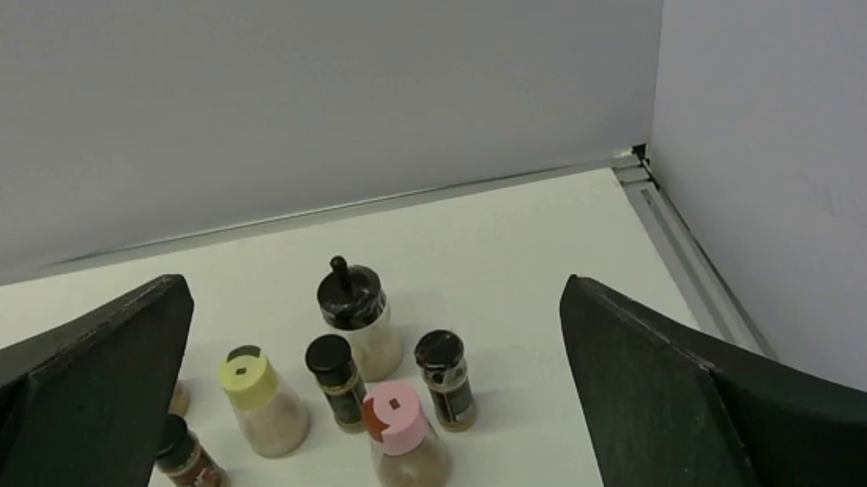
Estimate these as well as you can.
The pink-capped jar: nearer than 20 cm to the end effector's fingertips? Answer: No
